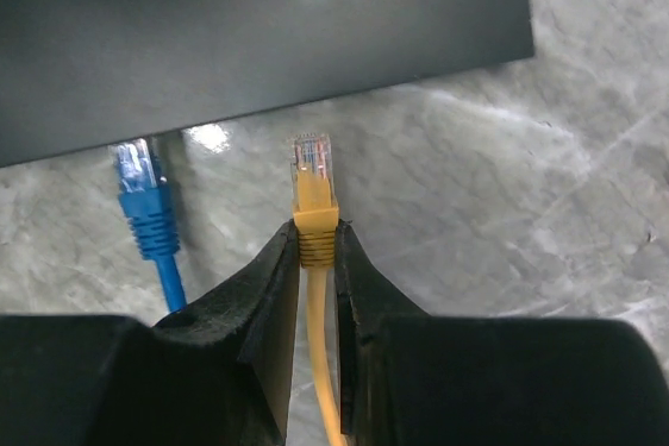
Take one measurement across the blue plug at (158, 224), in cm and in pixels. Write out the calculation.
Actual size ~ 1.3 cm
Opposite edges: (131, 229), (175, 221)
Size in pixels = sqrt((175 - 131)**2 + (229 - 221)**2) = 45 px
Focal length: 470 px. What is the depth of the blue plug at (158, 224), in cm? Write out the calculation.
Depth = focal length * actual size / size in pixels = 470 * 1.3 / 45 = 13.6 cm
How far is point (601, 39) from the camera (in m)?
0.143
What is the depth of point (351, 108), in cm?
14.9
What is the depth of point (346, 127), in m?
0.150
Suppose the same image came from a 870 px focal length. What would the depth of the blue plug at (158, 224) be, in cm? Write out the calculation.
Depth = focal length * actual size / size in pixels = 870 * 1.3 / 45 = 25.1 cm
